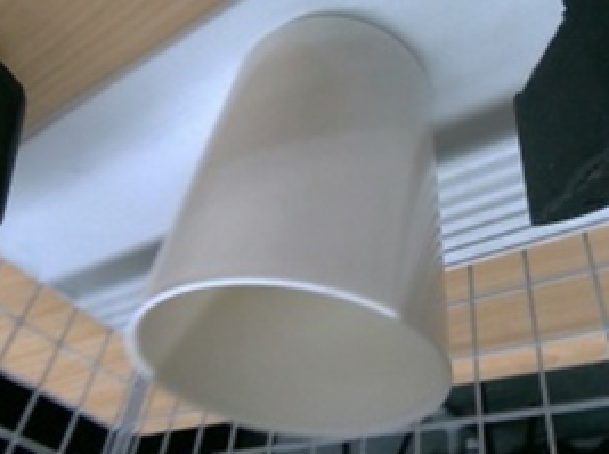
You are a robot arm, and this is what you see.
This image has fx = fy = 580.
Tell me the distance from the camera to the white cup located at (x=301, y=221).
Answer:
about 11 cm
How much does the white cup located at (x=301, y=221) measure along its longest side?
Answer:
about 11 cm
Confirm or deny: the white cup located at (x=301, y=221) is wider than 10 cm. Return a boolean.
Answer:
false
